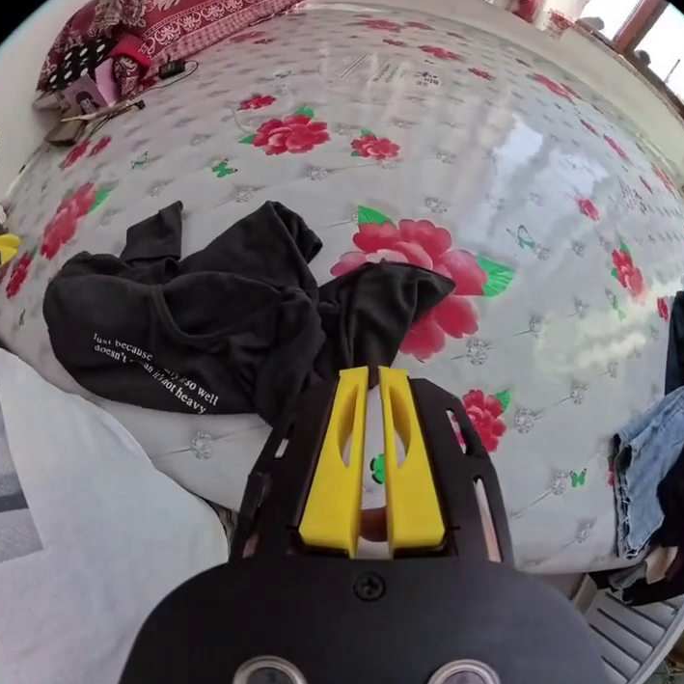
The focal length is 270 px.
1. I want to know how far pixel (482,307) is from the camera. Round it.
36 cm.
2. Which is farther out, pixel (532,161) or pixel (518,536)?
Pixel (532,161).
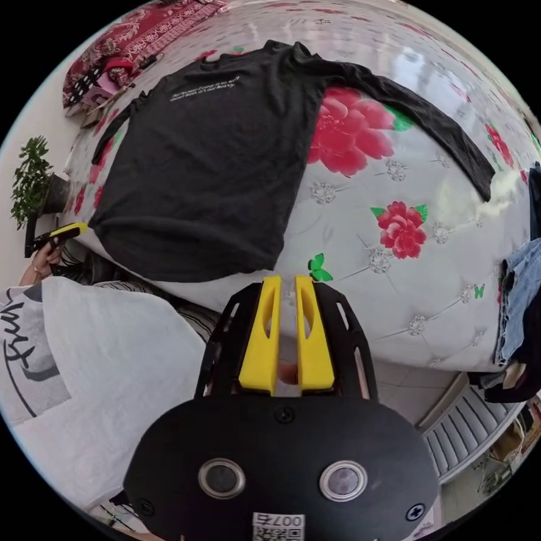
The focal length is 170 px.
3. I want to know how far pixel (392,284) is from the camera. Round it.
21 cm.
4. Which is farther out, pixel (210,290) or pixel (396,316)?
Pixel (210,290).
